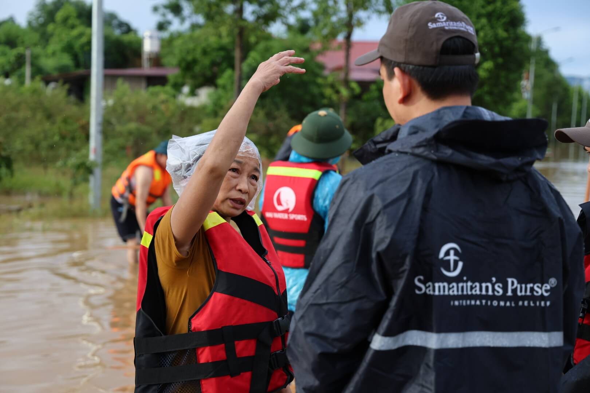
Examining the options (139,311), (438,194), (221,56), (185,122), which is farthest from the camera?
(221,56)

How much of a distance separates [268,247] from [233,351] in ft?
1.69

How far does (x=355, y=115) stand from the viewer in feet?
105

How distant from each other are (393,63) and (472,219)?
492mm

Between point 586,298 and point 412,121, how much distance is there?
1666 millimetres

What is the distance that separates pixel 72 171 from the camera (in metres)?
17.5

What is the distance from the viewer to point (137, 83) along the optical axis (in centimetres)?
4644

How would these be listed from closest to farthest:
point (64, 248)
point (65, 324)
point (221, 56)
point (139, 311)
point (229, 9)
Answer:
1. point (139, 311)
2. point (65, 324)
3. point (64, 248)
4. point (229, 9)
5. point (221, 56)

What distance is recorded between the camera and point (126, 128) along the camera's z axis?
1936 centimetres

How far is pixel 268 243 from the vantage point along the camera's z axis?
2.75 m

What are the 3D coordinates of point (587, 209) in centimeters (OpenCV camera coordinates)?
(131, 6, 279)

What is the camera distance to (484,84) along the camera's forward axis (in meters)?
25.8

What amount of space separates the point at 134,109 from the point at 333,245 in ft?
66.9

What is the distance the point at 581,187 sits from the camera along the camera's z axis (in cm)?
2219

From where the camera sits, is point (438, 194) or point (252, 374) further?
point (252, 374)

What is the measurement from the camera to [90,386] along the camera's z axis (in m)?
5.02

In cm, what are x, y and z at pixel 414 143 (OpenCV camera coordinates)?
(31, -14, 164)

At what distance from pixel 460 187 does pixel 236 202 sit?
1.25 metres

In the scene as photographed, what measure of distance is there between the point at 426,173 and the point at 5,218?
13.8 m

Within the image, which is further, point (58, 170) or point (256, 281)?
point (58, 170)

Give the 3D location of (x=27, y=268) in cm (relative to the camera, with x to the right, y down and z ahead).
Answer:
(-395, 107, 921)

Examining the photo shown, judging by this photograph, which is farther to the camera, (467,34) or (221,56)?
(221,56)

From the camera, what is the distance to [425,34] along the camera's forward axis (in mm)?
1676
